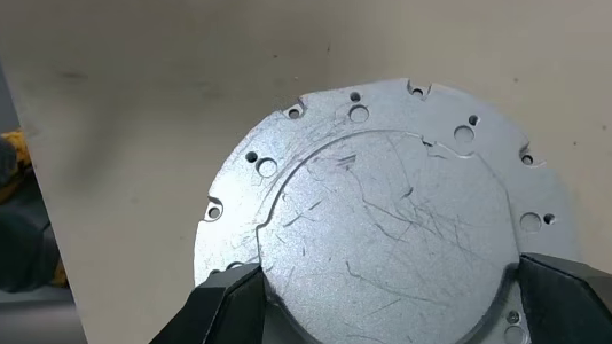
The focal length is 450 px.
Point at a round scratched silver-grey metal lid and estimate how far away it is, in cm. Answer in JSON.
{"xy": [381, 258], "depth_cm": 10.0}
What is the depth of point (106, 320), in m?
0.148
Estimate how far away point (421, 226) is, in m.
0.101
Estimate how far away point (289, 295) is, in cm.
9.9
